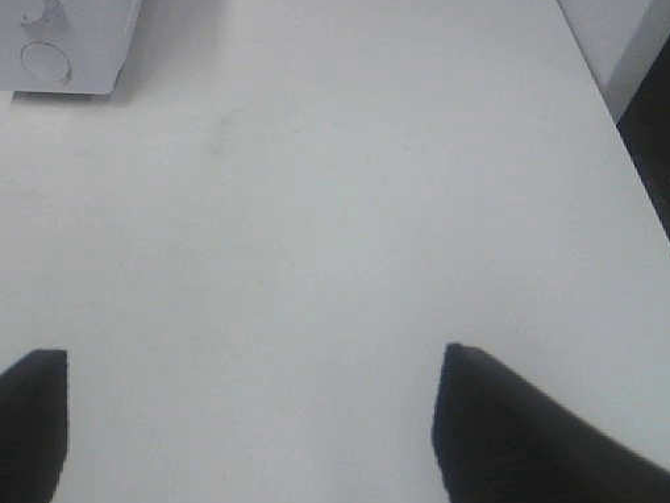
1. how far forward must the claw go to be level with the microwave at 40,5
0.365 meters.
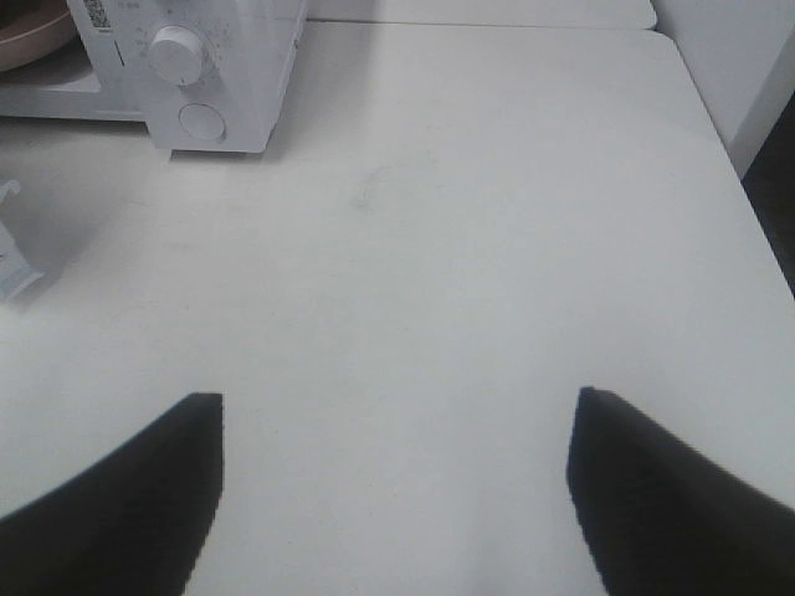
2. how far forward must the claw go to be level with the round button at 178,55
0.359 meters.
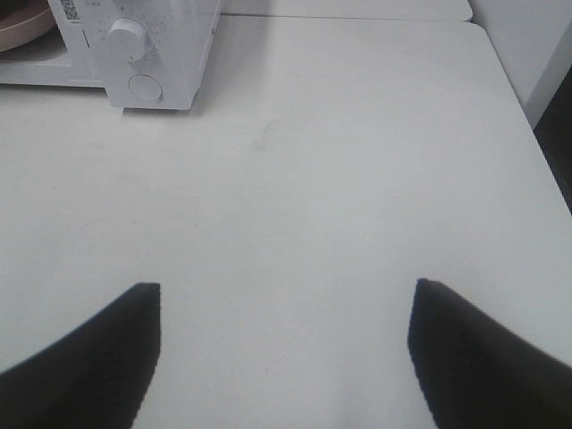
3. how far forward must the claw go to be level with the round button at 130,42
0.360 meters.
